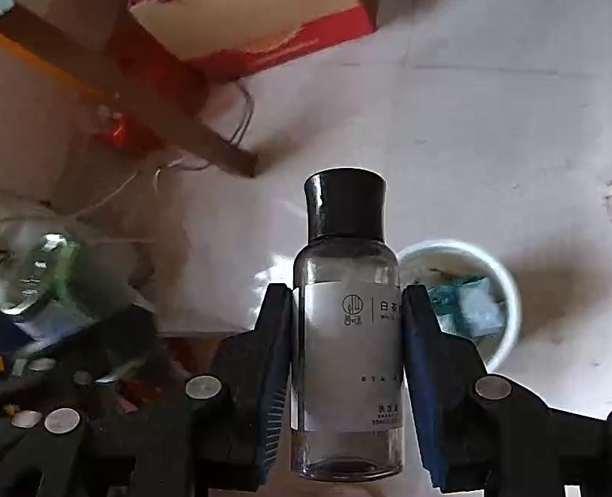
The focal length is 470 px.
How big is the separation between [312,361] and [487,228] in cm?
62.3

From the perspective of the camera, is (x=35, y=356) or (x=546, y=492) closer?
(x=546, y=492)

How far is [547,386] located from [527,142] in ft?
1.242

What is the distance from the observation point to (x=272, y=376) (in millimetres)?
93

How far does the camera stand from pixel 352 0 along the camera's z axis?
70.1 cm

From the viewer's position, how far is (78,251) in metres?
0.148

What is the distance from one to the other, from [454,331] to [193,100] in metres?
0.703

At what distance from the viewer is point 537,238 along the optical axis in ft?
2.080

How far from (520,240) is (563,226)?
0.071 m

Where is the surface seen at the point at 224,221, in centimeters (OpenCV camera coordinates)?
(-15.3, -5.0, 87.1)

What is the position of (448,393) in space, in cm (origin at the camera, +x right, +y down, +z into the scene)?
(2.6, 2.8, 8.1)

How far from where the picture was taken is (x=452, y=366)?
0.088m

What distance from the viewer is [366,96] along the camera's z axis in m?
0.790

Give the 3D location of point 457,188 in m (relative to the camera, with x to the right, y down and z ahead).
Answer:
(0.238, -0.091, 0.698)

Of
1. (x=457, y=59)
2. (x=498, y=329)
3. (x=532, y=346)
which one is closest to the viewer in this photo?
(x=498, y=329)

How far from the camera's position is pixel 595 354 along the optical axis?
57.0 cm

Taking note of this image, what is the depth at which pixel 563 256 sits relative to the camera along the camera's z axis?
61.3 centimetres

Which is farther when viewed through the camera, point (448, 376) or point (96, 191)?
point (96, 191)

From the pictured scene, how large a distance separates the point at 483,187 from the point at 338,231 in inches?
24.80

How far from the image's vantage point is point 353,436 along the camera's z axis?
107 millimetres

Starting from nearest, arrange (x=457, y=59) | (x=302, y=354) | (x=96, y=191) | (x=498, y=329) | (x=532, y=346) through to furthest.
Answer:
(x=302, y=354)
(x=498, y=329)
(x=532, y=346)
(x=457, y=59)
(x=96, y=191)

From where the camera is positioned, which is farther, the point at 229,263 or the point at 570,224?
the point at 229,263

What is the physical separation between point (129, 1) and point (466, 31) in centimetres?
60.2
